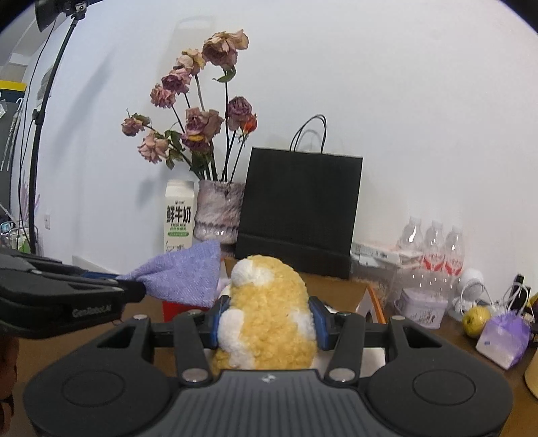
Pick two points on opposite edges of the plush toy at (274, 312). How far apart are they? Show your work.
True size ≈ 4.1 cm
Opposite edges: (225, 311), (311, 313)
Size in the image = sqrt((311 - 225)^2 + (313 - 311)^2) = 86 px
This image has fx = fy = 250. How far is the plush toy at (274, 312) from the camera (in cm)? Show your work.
Depth = focal length * true size / size in the image = 250 * 4.1 / 86 = 11.9 cm
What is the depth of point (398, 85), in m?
0.499
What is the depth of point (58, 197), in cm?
98.8
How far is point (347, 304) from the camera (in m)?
0.506
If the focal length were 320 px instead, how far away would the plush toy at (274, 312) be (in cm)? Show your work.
Depth = focal length * true size / size in the image = 320 * 4.1 / 86 = 15.3 cm
